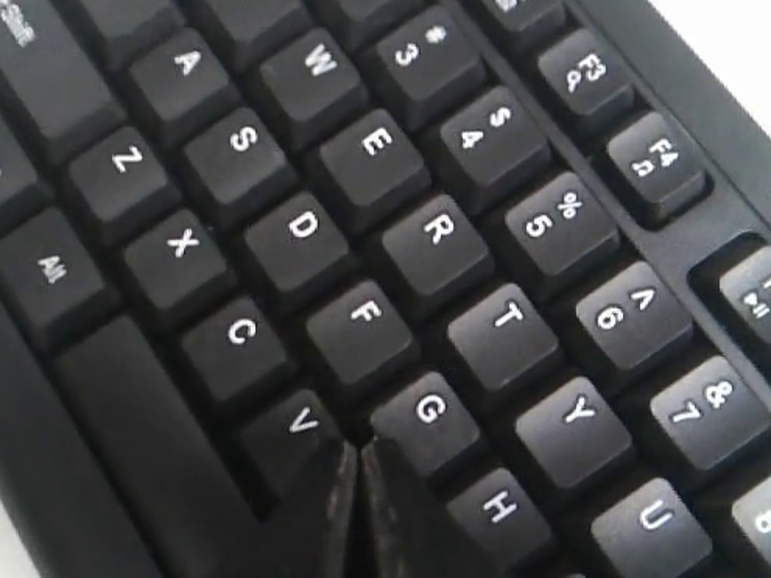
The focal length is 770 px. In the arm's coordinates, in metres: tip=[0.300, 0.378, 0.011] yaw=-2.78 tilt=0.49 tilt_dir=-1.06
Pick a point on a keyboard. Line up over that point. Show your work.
Keyboard: at (218, 228)
Where the gripper would land: (359, 533)
Offset right in the picture ~ -0.025 m
Offset up in the picture ~ 0.051 m
Picture right, in the arm's axes = (cos(yaw), sin(yaw)) = (cos(-2.78), sin(-2.78)) = (-0.935, -0.354)
Picture up, in the arm's axes = (-sin(yaw), cos(yaw)) = (0.354, -0.935)
Move = offset right * picture right + offset up * picture up = -0.025 * (-0.935, -0.354) + 0.051 * (0.354, -0.935) = (0.041, -0.039) m
Goal = tip + move = (0.300, 0.378) + (0.041, -0.039) = (0.341, 0.339) m
Distance to move = sqrt(0.041**2 + (-0.039)**2) = 0.057 m
Lined up before moving (within 0.02 m)? 0.057 >= 0.02, so no
